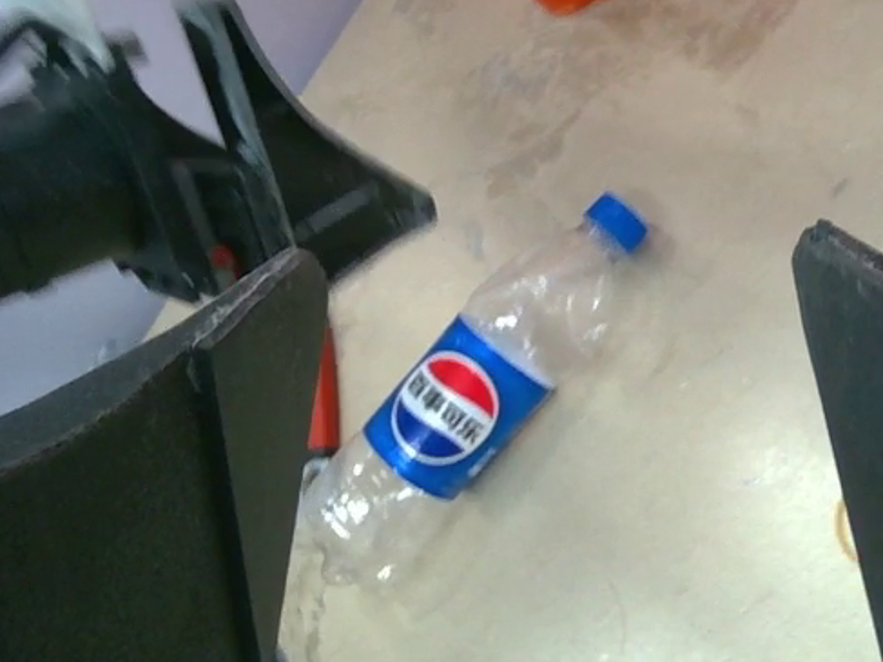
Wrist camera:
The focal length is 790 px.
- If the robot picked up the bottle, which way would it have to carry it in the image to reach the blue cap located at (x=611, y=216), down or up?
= up
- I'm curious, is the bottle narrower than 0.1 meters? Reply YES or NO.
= YES
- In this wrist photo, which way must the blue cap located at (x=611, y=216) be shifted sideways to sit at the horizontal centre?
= left
